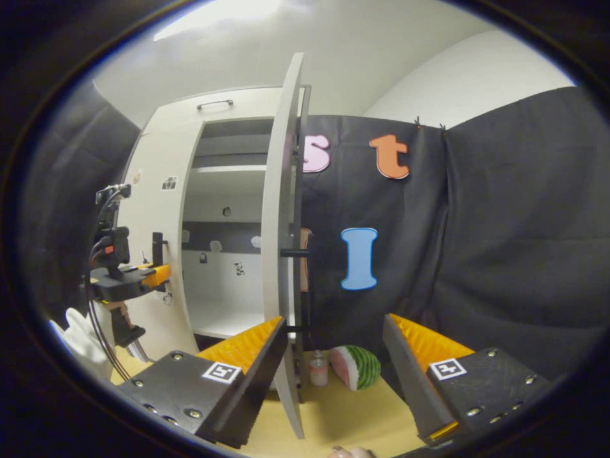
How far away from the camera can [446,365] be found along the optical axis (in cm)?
5.6

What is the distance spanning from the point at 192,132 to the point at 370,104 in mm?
2152

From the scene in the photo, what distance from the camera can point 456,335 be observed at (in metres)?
0.61

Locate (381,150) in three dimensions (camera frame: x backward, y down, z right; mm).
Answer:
(-905, -449, 370)

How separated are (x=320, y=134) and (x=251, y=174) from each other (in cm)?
67.1

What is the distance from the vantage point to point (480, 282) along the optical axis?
1.891 feet

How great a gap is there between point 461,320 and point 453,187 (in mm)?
727

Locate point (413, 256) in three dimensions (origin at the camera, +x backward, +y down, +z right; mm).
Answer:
(-835, 141, 493)

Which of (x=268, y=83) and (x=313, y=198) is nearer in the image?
(x=268, y=83)

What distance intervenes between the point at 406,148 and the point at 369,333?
3.624ft

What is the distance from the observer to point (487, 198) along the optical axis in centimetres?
59.4

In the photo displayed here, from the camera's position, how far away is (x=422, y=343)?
9.0 cm

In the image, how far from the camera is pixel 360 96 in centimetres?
170.9

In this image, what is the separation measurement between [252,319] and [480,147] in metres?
1.22

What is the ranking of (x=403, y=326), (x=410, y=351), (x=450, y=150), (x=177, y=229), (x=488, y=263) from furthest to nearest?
(x=450, y=150), (x=488, y=263), (x=177, y=229), (x=403, y=326), (x=410, y=351)

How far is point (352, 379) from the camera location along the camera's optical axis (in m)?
0.51

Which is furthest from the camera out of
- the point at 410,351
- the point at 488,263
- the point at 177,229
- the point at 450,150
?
the point at 450,150

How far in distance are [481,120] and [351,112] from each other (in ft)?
5.84

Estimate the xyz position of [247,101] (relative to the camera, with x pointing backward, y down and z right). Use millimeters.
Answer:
(-453, -398, -175)

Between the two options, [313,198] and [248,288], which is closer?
[248,288]

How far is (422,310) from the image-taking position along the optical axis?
832 mm

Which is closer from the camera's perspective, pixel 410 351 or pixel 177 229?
pixel 410 351

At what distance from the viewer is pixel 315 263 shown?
2.966ft
